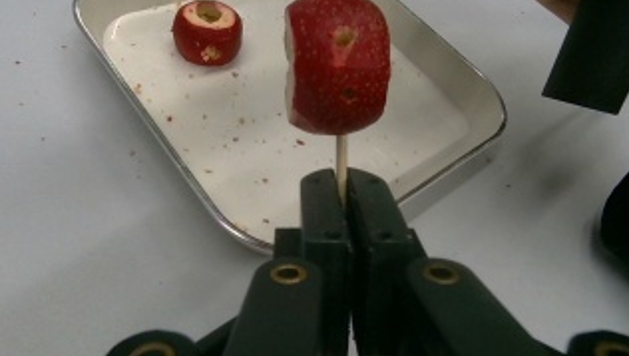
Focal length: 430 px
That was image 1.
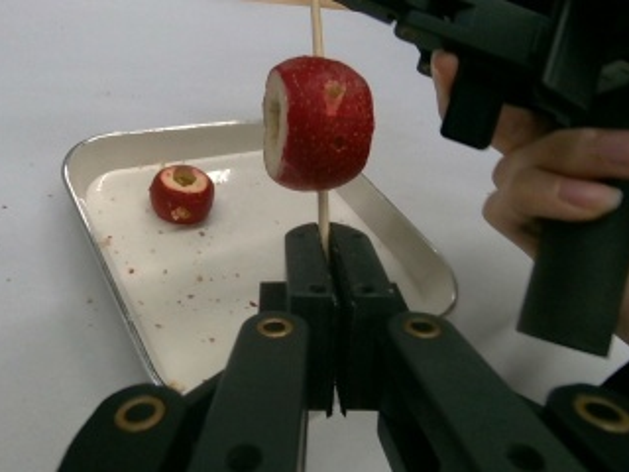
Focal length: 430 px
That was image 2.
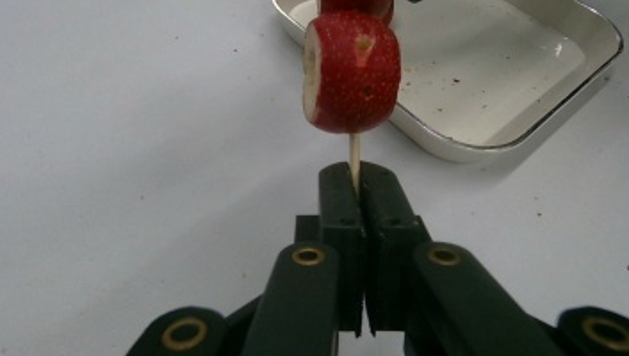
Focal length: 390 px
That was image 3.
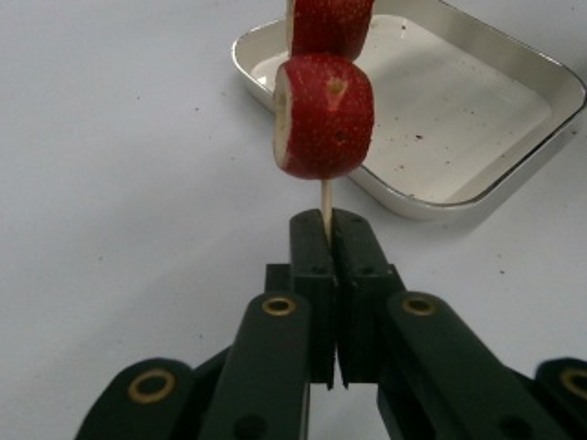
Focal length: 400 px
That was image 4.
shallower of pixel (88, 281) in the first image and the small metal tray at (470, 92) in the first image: pixel (88, 281) in the first image
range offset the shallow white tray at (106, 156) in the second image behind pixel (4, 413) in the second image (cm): 7.7
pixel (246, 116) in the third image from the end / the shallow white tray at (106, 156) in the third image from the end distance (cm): 11.3
